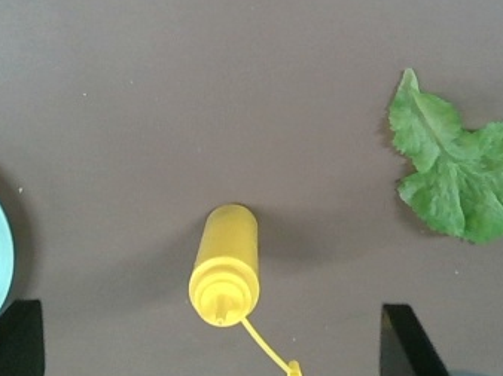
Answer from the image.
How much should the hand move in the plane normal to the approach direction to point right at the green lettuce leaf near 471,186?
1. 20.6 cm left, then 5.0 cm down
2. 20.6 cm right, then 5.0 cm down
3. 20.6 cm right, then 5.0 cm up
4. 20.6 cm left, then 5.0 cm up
2.
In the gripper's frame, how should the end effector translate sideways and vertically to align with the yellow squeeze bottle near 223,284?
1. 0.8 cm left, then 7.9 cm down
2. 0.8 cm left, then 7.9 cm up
1.
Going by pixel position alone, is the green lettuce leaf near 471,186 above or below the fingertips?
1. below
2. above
2.
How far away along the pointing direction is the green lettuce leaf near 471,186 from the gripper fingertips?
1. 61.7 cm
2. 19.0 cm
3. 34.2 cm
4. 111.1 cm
3.
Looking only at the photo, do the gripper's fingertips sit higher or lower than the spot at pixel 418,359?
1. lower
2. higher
2.
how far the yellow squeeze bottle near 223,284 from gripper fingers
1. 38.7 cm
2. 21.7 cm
2.
